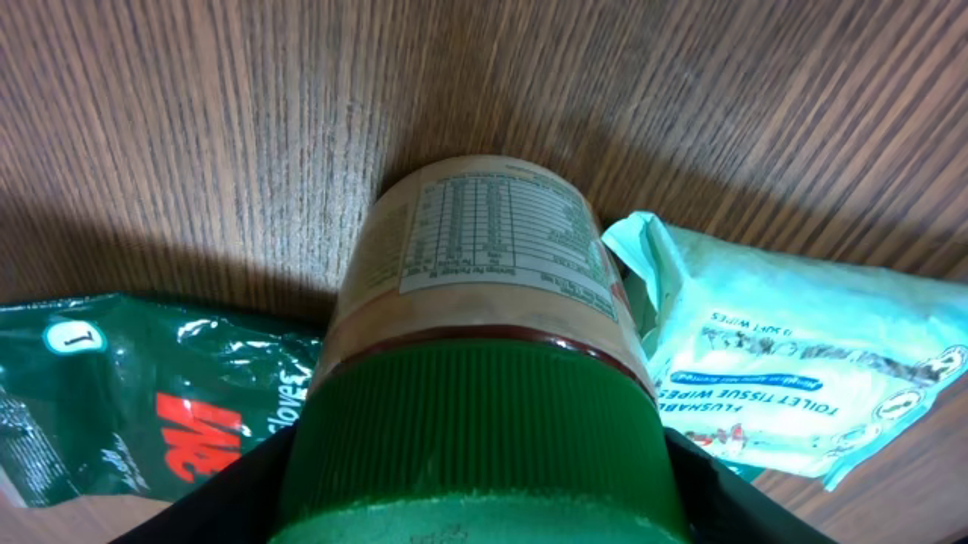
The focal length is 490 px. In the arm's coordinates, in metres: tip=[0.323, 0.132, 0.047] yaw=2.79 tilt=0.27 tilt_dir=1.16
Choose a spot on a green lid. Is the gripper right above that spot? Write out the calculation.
Green lid: pixel (484, 438)
Spot straight below the gripper: (483, 256)
Offset right in the picture ~ 0.001 m
Offset up in the picture ~ 0.032 m (as if seen from straight overhead; perspective puts the point's pixel below the landing spot)
Picture right, in the arm's axes = (cos(yaw), sin(yaw)) = (cos(2.79), sin(2.79)) = (-0.939, 0.344)
Picture up, in the arm's axes = (-sin(yaw), cos(yaw)) = (-0.344, -0.939)
Move = offset right * picture right + offset up * picture up = 0.001 * (-0.939, 0.344) + 0.032 * (-0.344, -0.939) = (-0.012, -0.030) m
New position = tip + move = (0.323, 0.132) + (-0.012, -0.030) = (0.311, 0.102) m
Length of the move = sqrt((-0.012)**2 + (-0.030)**2) = 0.032 m
Lined up (within 0.02 m)? 0.032 >= 0.02, so no
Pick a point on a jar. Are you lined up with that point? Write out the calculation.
Jar: pixel (477, 259)
Spot straight below the gripper: (483, 256)
Offset right in the picture ~ -0.001 m
Offset up in the picture ~ 0.035 m
Picture right, in the arm's axes = (cos(yaw), sin(yaw)) = (cos(2.79), sin(2.79)) = (-0.939, 0.344)
Picture up, in the arm's axes = (-sin(yaw), cos(yaw)) = (-0.344, -0.939)
Move = offset right * picture right + offset up * picture up = -0.001 * (-0.939, 0.344) + 0.035 * (-0.344, -0.939) = (-0.011, -0.033) m
New position = tip + move = (0.323, 0.132) + (-0.011, -0.033) = (0.312, 0.099) m
Length of the move = sqrt((-0.011)**2 + (-0.033)**2) = 0.035 m
Lined up (within 0.02 m)? 0.035 >= 0.02, so no
